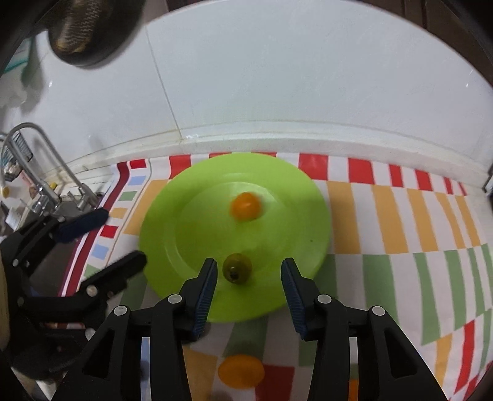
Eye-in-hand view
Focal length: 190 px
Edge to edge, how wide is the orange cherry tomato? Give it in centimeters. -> 3.7 centimeters
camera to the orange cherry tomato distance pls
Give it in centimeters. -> 20.6 centimeters
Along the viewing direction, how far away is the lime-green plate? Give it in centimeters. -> 20.4 centimeters
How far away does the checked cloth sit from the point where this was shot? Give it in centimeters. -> 19.4 centimeters
